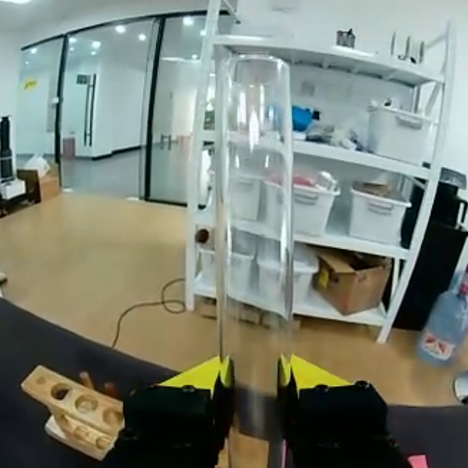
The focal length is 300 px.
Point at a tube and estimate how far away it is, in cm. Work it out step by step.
Location: (256, 119)
Edges: (218, 306), (292, 306)
Span in the image = 292 - 218 = 74 px
Actual span ≈ 2.4 cm
Distance = focal length · actual span / span in the image = 300 · 2.4 / 74 = 9.7 cm
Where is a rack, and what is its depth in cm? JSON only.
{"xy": [351, 62], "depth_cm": 123.4}
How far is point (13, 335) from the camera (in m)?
0.33
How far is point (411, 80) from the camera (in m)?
1.29
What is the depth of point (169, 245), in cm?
248.3
